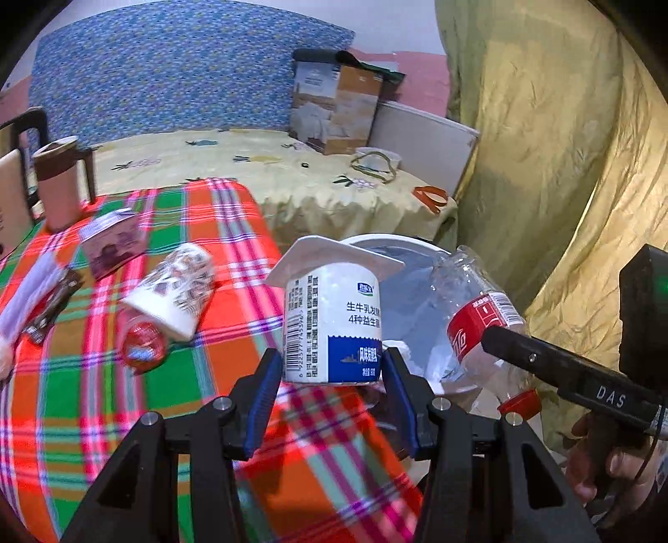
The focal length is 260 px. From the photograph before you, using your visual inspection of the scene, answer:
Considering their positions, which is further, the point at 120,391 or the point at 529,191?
the point at 529,191

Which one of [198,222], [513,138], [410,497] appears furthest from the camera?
[513,138]

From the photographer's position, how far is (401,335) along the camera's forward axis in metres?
0.394

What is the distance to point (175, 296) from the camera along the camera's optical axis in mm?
171

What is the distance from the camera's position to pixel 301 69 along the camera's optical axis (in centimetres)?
102.0

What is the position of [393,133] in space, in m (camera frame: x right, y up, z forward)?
(0.339, 0.831, 1.169)

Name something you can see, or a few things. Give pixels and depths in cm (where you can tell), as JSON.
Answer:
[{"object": "mug", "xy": [59, 184]}, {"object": "plaid tablecloth", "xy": [105, 376]}, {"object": "bottle", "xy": [480, 318], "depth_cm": 15.2}, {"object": "pink carton", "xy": [113, 242], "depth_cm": 19.3}, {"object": "white bin", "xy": [418, 259], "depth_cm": 36.3}, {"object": "tipped paper cup", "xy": [175, 288], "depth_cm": 17.4}]

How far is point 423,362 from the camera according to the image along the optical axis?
0.378 meters

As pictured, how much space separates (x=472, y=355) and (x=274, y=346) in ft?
0.491

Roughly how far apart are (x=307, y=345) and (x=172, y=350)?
0.133m

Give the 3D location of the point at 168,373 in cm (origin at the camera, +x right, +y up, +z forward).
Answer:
(-11.9, -6.3, 15.4)

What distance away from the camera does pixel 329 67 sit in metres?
0.882

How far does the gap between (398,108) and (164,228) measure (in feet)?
4.351

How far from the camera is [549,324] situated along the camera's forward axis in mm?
771

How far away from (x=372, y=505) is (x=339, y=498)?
2.3 centimetres

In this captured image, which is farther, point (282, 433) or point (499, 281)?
point (499, 281)

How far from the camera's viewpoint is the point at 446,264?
0.648 feet

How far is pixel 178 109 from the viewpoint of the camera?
91.7cm
